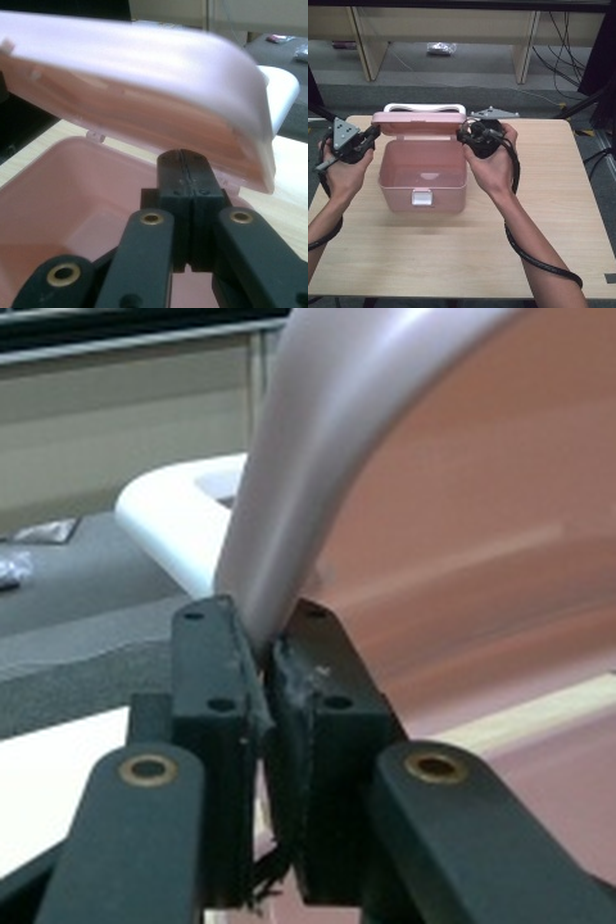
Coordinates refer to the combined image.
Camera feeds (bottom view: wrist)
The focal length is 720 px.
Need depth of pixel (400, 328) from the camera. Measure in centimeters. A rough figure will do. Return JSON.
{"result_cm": 8}
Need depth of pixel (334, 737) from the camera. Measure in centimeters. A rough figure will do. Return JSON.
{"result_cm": 8}
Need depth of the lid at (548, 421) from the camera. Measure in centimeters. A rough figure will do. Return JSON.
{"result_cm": 19}
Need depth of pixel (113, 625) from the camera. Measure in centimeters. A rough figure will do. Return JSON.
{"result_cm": 173}
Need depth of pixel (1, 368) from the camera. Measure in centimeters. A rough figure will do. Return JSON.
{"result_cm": 128}
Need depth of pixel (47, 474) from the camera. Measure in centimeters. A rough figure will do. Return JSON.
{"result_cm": 142}
